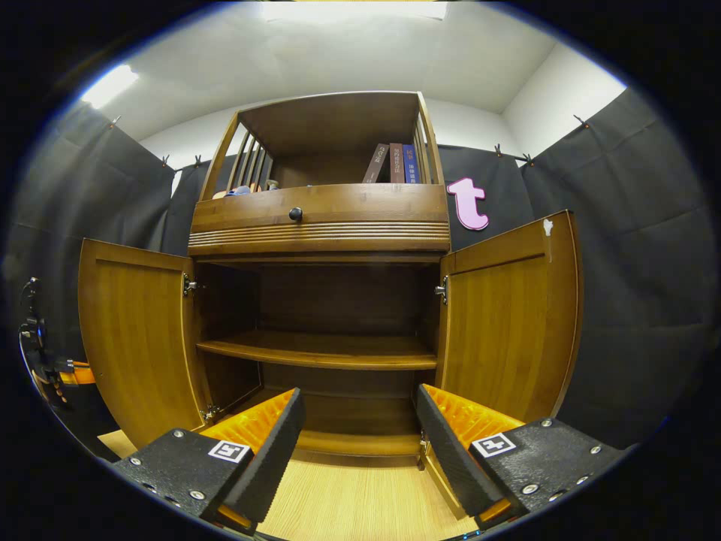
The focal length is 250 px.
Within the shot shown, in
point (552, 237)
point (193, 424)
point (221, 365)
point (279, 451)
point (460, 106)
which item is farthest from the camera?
point (460, 106)

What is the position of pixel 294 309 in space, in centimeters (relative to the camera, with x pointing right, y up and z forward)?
(-23.3, -15.5, 82.0)

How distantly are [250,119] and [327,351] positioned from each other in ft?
2.919

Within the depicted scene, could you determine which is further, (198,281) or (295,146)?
(295,146)

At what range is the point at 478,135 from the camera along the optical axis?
5.423 ft

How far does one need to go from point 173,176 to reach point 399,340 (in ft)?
4.597

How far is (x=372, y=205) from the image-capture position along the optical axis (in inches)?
17.50

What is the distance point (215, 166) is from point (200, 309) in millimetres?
451

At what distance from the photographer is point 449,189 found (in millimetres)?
1021

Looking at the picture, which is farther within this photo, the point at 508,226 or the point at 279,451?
the point at 508,226

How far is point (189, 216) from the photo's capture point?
869 mm

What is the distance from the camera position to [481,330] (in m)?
0.288

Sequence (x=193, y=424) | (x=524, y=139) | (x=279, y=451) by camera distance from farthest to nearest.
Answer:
(x=524, y=139)
(x=193, y=424)
(x=279, y=451)

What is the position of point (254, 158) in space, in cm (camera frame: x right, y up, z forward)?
(-40.1, 49.1, 76.6)

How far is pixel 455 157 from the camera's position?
109.1 centimetres

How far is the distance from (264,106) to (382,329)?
96.1 centimetres

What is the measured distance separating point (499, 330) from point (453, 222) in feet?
2.828

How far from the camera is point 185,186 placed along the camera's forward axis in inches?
35.54

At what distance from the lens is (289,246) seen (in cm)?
43.6

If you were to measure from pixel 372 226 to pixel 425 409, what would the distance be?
36.9cm

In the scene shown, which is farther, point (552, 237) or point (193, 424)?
point (193, 424)

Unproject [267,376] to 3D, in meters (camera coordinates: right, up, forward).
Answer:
(-0.375, -0.484, 0.837)

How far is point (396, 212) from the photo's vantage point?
1.440ft
